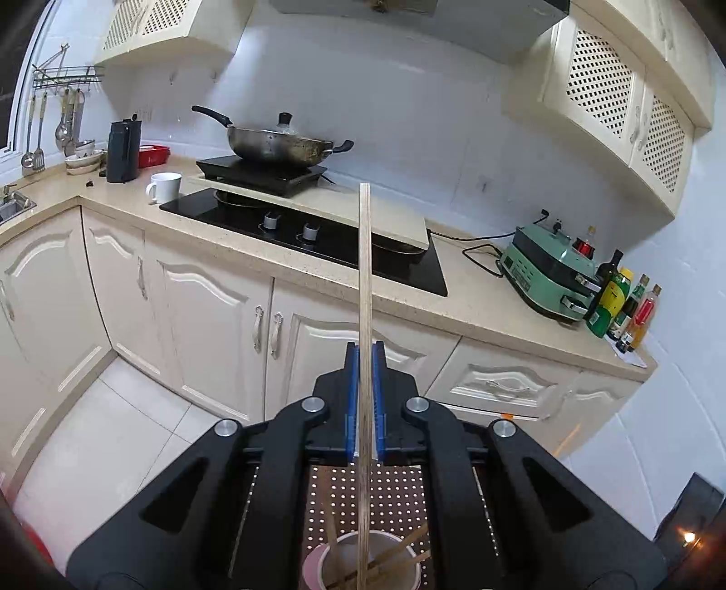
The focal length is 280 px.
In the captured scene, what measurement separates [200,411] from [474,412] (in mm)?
985

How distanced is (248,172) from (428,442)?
687 millimetres

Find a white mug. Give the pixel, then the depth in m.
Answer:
(164,187), 0.574 m

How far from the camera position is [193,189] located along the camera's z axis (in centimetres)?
72.0

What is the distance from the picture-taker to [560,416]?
63.7 cm

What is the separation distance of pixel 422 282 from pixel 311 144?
16.79 inches

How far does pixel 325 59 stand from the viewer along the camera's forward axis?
77.0 cm

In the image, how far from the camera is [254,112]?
88.5cm

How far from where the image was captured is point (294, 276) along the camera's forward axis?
20.49 inches

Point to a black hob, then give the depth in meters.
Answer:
(318, 236), 0.632 meters

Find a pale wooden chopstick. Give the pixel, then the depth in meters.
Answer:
[364,272], 0.127 meters

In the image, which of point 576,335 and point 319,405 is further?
point 576,335

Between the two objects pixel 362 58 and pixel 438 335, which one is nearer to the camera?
pixel 438 335

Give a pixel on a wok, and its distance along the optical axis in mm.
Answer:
(277, 145), 607 mm

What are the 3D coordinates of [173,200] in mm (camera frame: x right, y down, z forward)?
(-526, -219, 618)

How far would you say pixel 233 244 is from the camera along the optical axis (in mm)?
523

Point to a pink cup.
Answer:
[318,563]

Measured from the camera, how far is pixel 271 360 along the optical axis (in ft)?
2.128

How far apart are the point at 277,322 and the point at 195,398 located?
60.9cm

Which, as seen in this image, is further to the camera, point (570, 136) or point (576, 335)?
point (570, 136)

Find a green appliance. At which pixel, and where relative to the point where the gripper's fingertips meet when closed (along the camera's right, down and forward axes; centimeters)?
(545, 277), offset (47.1, -4.2, 49.4)

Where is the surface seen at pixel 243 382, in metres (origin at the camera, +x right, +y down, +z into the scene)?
(-0.352, 0.297, 0.721)

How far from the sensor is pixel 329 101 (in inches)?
33.40
